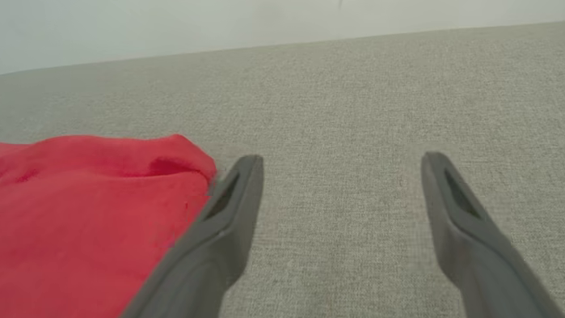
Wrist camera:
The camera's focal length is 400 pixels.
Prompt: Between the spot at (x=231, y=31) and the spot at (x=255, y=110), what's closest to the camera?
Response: The spot at (x=255, y=110).

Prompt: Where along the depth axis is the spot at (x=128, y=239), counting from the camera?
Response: 202 mm.

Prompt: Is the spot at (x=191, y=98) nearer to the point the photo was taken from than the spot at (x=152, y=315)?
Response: Nope.

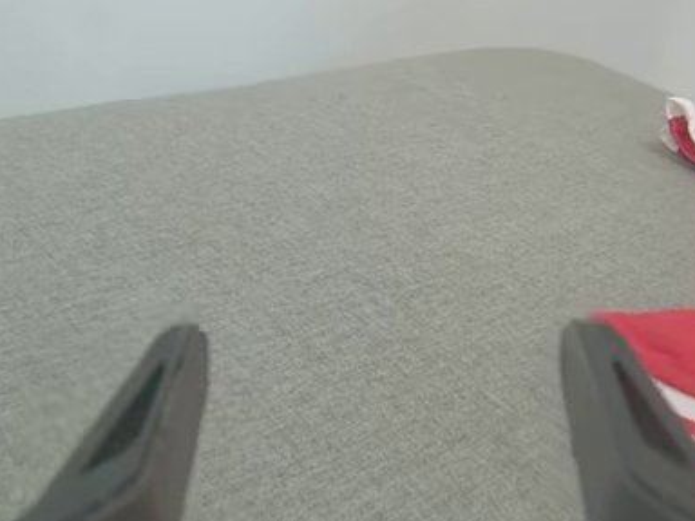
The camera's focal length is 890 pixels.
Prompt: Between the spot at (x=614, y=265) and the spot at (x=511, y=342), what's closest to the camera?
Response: The spot at (x=511, y=342).

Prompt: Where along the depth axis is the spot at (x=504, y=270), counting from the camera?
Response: 317 mm.

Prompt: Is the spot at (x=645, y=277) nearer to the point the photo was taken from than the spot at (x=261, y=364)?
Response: Nope.

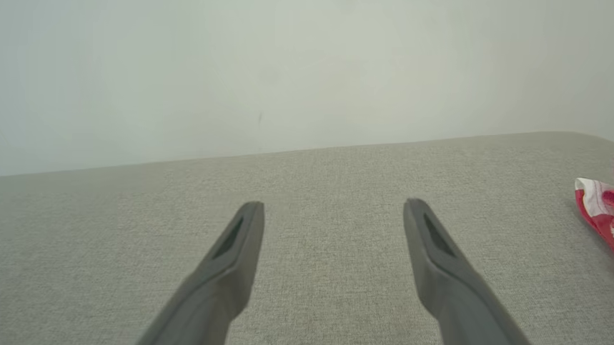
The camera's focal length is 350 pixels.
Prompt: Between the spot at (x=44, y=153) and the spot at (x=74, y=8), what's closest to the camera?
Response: The spot at (x=74, y=8).

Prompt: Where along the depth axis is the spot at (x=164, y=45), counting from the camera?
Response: 587 mm.

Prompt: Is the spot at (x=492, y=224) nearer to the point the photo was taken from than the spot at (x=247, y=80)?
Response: Yep.

